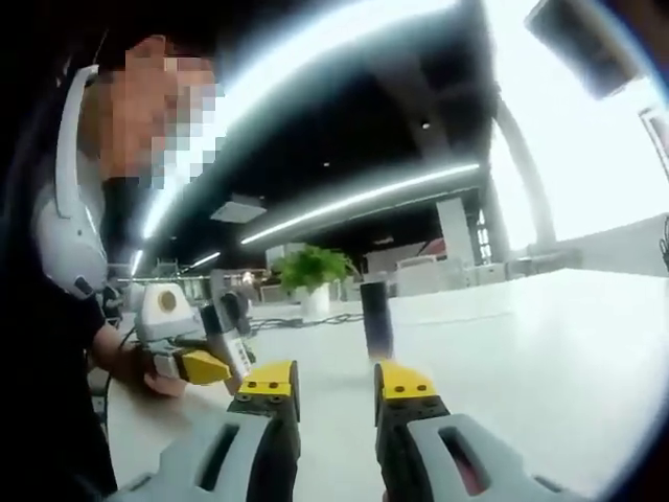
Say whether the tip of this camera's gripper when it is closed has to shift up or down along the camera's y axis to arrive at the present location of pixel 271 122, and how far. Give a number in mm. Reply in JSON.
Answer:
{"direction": "up", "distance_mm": 1542}

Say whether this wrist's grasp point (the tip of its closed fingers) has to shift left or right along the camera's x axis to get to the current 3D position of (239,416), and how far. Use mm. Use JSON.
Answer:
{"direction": "left", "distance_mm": 46}

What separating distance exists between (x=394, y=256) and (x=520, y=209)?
3.067m

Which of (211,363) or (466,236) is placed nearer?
(211,363)

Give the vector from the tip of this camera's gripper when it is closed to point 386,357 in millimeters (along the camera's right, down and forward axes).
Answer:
(36, 59, 105)

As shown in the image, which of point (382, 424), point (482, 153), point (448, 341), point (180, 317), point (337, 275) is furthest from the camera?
point (482, 153)

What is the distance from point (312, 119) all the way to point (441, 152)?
2002 mm

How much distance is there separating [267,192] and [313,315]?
3.156 meters

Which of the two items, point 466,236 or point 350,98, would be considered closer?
point 350,98

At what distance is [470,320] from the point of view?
41.2 centimetres

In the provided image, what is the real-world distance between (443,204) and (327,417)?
504.9cm

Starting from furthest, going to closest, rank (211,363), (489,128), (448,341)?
(489,128) → (448,341) → (211,363)

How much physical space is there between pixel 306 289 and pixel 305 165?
2.527 metres

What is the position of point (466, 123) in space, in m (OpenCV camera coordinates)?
(1.620, -1.778, 2.228)

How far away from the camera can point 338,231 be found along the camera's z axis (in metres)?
5.343

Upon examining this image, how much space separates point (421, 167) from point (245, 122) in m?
2.748

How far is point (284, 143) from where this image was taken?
2427 mm

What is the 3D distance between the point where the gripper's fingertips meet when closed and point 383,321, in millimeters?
114

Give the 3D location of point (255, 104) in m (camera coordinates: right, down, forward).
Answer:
(-0.892, -1.530, 1.687)

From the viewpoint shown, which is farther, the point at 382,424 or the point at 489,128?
the point at 489,128

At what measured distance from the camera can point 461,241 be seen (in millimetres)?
4360

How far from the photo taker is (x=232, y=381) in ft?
0.465

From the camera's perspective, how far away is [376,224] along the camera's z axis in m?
5.221

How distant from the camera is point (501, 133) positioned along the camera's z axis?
2015 mm

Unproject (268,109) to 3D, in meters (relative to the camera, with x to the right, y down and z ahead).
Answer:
(-0.792, -1.526, 1.809)

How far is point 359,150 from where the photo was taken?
2.773 meters

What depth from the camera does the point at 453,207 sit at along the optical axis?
442.8 centimetres
